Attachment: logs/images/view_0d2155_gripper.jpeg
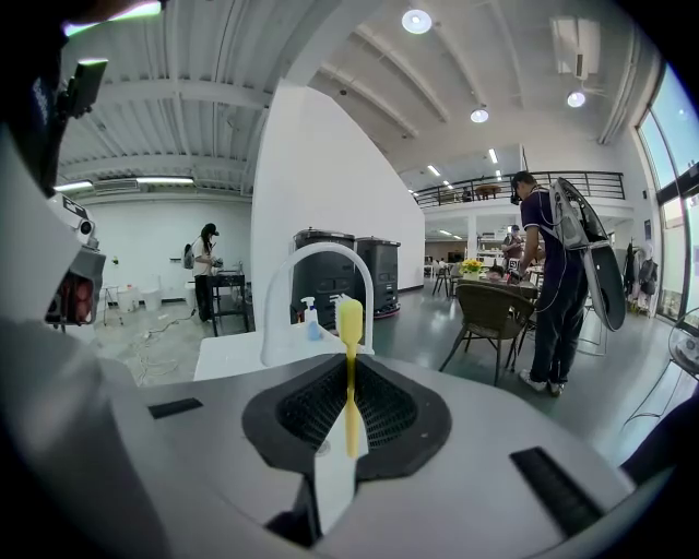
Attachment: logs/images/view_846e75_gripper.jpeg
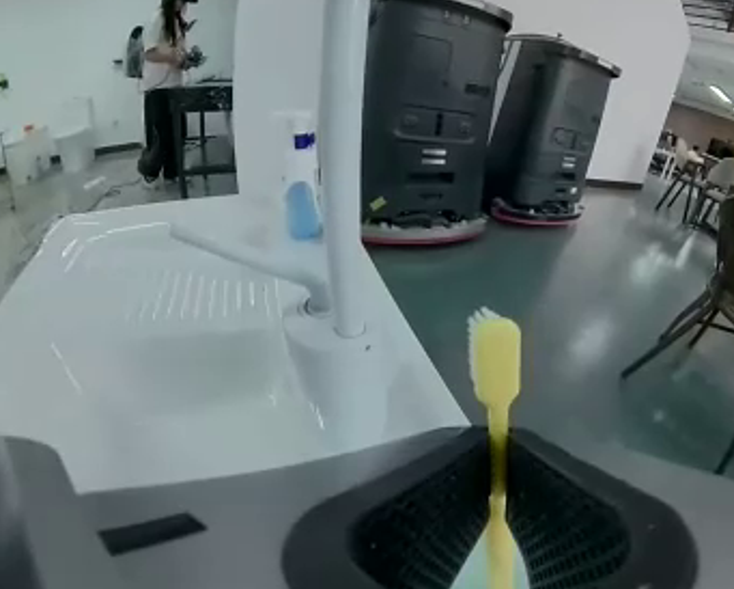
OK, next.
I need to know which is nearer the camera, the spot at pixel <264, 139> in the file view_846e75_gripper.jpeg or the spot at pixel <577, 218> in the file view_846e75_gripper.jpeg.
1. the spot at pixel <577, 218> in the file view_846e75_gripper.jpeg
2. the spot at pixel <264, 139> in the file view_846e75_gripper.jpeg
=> 2
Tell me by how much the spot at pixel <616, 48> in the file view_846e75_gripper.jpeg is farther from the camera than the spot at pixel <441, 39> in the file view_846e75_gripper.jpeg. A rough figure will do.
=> 2 ft
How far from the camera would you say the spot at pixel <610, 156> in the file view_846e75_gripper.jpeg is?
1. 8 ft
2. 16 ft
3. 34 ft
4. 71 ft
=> 1
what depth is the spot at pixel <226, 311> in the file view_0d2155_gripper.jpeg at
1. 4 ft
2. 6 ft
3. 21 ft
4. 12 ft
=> 2
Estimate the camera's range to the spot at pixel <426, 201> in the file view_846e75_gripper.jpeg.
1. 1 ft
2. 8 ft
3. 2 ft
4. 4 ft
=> 4
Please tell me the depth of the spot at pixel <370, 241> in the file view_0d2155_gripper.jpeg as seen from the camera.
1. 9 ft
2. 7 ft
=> 2
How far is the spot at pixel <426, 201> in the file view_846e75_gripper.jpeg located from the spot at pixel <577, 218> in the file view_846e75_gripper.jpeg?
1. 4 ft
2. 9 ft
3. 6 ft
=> 1
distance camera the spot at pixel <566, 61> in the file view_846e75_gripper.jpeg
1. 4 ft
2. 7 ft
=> 1
